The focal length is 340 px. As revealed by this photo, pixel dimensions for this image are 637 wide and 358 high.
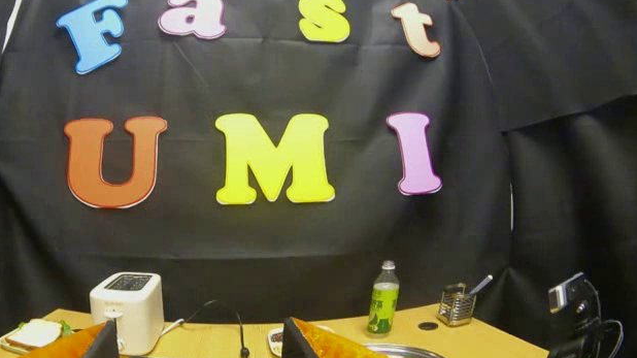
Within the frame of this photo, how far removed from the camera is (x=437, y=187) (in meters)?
1.03

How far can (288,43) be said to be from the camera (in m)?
0.99

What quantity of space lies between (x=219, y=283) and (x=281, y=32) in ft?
3.00

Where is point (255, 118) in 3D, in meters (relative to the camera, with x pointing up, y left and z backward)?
(0.203, 0.180, -0.938)

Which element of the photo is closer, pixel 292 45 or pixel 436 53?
pixel 292 45

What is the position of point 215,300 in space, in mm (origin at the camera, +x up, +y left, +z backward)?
(-394, 270, -841)

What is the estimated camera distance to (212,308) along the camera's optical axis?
835 mm

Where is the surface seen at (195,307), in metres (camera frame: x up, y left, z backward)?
(-0.420, 0.325, -0.820)

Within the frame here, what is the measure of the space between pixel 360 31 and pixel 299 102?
416 mm

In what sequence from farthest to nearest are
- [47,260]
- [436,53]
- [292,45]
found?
[436,53]
[292,45]
[47,260]

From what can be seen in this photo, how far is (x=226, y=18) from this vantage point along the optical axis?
3.134 feet

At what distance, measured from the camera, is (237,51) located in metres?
0.94

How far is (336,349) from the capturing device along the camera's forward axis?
0.400ft

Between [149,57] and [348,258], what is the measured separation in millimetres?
930

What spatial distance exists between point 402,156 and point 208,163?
1.951 feet

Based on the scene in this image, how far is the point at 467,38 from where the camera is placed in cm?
120.3

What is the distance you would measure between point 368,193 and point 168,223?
0.59 metres

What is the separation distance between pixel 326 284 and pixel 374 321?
0.30 meters

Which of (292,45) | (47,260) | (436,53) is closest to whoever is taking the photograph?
(47,260)

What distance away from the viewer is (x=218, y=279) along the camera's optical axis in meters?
0.85

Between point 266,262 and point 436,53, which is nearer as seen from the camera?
point 266,262

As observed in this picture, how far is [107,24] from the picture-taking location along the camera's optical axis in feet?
2.71
